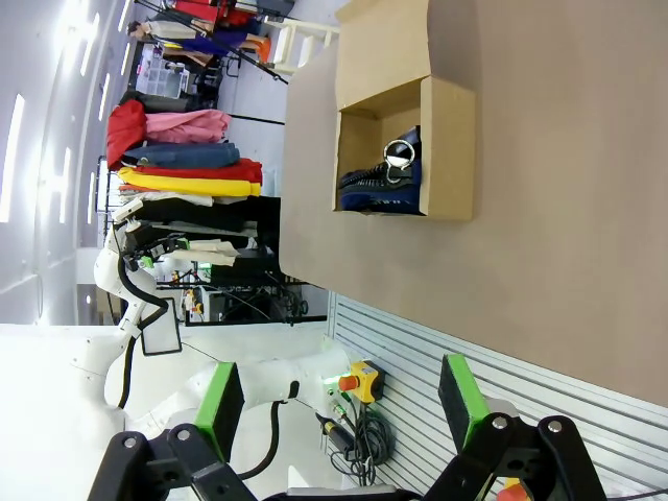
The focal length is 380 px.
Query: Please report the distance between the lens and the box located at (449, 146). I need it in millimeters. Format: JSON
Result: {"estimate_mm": 451}
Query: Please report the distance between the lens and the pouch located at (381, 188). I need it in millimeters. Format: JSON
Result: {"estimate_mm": 486}
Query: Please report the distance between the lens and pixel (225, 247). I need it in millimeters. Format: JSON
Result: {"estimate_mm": 2002}
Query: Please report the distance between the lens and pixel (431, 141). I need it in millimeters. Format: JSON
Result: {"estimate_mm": 435}
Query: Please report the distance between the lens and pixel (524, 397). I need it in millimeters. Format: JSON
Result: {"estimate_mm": 532}
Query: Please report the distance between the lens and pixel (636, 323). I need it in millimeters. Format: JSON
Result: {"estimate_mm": 285}
